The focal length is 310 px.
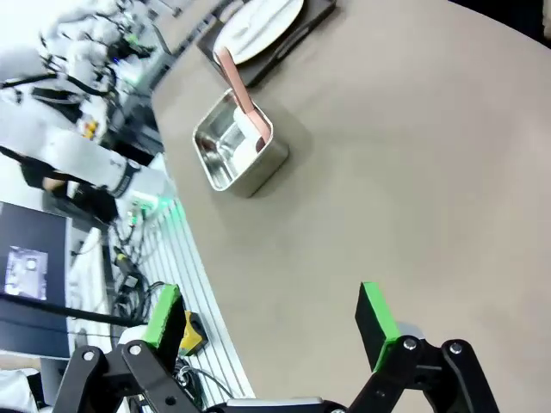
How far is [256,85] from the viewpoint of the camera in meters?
0.58

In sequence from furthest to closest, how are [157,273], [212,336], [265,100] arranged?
[157,273]
[212,336]
[265,100]

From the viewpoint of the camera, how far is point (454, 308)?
0.26 metres

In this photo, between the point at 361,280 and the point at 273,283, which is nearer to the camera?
the point at 361,280

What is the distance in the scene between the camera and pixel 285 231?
16.62 inches

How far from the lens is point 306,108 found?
0.47 metres

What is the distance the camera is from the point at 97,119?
6.310 feet

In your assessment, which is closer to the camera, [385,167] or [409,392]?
[409,392]

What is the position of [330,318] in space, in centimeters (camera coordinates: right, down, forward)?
(6.2, 12.2, 34.1)

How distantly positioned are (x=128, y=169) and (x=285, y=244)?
2.136 ft

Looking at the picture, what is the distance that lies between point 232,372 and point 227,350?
0.162 feet

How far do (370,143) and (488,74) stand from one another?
187 mm

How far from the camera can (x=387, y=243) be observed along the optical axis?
32.9 centimetres

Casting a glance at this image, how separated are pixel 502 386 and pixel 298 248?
29.3 centimetres

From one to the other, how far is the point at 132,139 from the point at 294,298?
6.308ft

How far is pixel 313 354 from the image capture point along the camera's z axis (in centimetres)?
33.7

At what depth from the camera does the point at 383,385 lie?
0.249 ft

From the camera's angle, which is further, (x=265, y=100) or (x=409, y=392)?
(x=265, y=100)

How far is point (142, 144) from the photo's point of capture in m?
1.96

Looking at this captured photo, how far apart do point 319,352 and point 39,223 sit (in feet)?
3.88

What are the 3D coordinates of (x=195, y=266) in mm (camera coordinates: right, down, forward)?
(-198, 134, 750)

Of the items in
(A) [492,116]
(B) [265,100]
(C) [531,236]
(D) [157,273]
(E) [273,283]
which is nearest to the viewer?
(C) [531,236]

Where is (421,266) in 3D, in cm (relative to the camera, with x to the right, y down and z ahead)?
(15.1, 5.6, 29.7)
